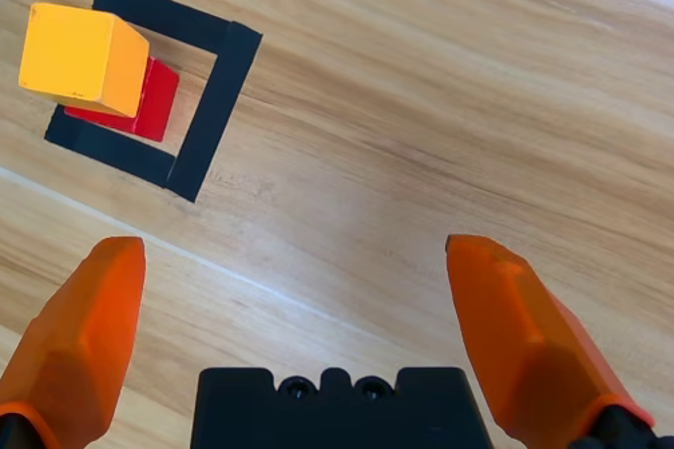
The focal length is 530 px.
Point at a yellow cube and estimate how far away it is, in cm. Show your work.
Position in the image: (83, 54)
Edges: (25, 48), (145, 69)
Apparent size = sqrt((145 - 25)^2 + (69 - 48)^2) = 122 px
Physical size ≈ 5.3 cm
Distance from the camera = focal length * physical size / apparent size = 530 * 5.3 / 122 = 23.0 cm
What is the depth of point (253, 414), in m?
0.076
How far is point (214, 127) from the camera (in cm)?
29.9
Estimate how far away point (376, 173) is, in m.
0.286
